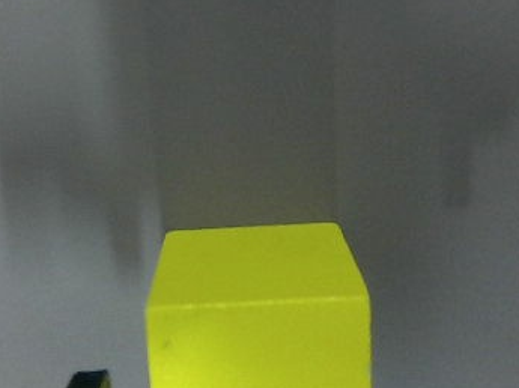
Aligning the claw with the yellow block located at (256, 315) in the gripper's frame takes 1.4cm left and 1.8cm up.
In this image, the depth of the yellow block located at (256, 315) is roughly 15.4cm.
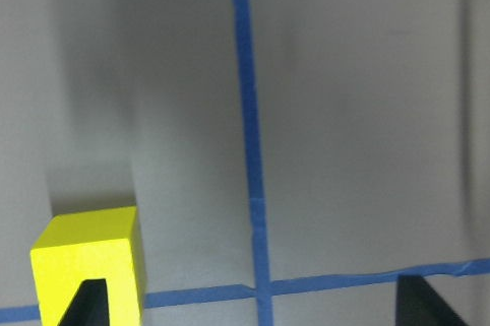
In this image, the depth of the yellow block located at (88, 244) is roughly 23.9cm.
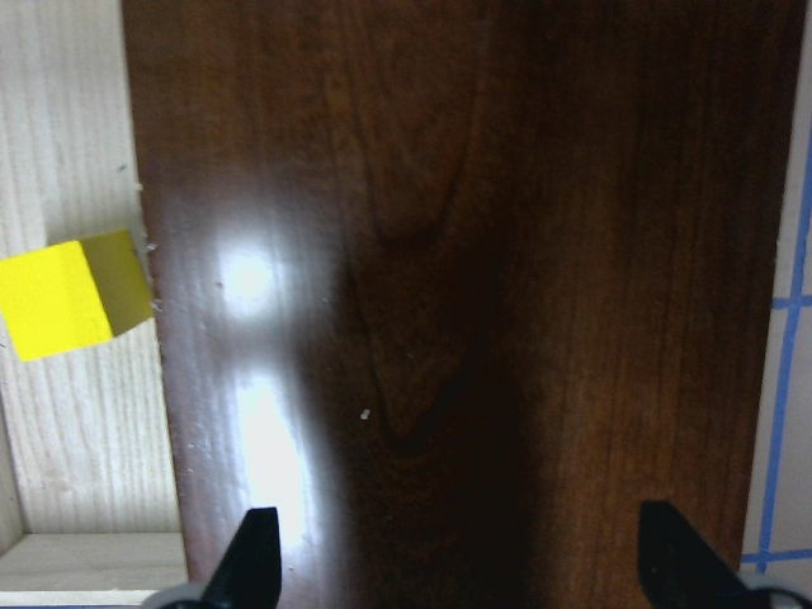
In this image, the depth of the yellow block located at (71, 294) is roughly 27.6cm.
